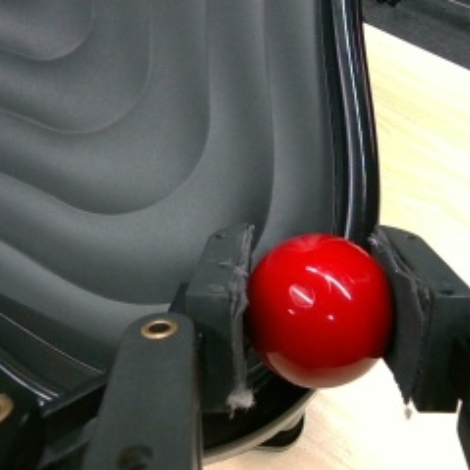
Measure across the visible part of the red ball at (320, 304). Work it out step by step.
True size: about 3.2 cm
Opposite edges: (320, 234), (320, 388)
Apparent size = 388 - 234 = 154 px
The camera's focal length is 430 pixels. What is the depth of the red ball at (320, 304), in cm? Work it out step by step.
Depth = focal length * true size / apparent size = 430 * 3.2 / 154 = 8.9 cm
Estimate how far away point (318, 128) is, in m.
0.151
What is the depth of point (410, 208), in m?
0.284
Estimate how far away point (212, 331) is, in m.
0.076
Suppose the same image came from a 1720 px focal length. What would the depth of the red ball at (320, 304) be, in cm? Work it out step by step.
Depth = focal length * true size / apparent size = 1720 * 3.2 / 154 = 35.7 cm
